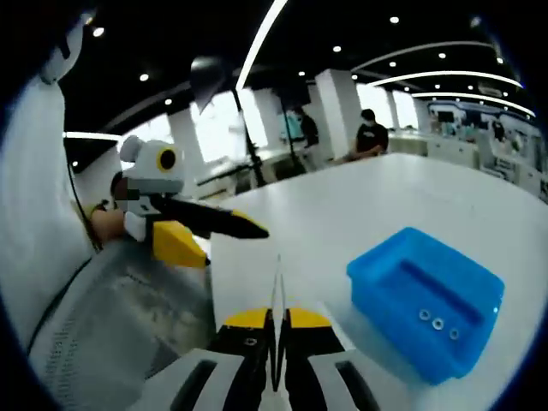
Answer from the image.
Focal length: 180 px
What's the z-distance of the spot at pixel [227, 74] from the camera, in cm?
About 53.0 centimetres
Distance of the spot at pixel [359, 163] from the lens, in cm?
About 84.6 centimetres
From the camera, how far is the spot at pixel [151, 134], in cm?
About 299.9 centimetres
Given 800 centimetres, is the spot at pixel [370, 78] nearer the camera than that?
Yep
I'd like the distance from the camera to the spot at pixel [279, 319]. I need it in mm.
About 192 millimetres
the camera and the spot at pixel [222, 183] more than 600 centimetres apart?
Nope
